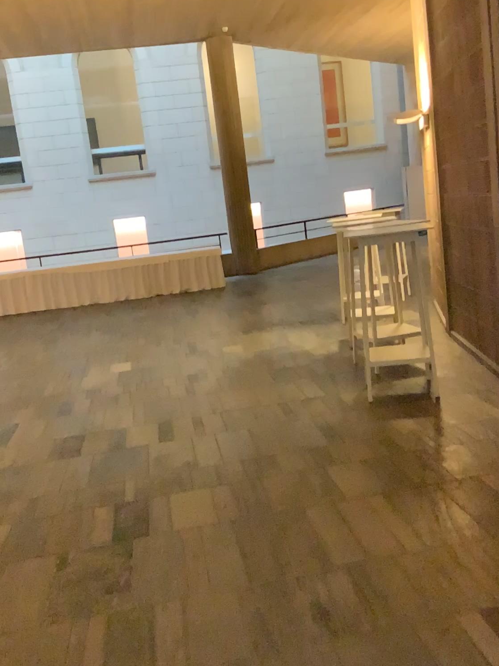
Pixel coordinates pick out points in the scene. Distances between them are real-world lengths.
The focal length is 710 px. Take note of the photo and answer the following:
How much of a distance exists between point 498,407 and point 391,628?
245cm

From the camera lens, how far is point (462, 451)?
12.8 feet

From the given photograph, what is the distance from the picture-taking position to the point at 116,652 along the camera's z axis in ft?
8.20

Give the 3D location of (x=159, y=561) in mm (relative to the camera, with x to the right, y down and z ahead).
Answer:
(-384, 982, 3095)

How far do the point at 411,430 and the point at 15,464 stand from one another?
250cm

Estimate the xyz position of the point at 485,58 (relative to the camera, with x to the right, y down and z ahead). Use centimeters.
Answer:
(156, -181, 466)

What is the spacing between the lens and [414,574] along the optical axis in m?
2.74

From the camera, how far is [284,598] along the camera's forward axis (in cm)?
270

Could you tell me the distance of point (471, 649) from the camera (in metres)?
2.28

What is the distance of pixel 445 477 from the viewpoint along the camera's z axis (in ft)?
11.8

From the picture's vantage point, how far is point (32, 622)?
276 centimetres

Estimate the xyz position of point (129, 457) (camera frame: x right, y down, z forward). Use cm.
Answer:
(-74, 78, 447)

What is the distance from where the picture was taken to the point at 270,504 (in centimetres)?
354

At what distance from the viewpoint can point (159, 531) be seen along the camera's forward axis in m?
3.39

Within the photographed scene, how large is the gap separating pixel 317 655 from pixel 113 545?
4.23ft
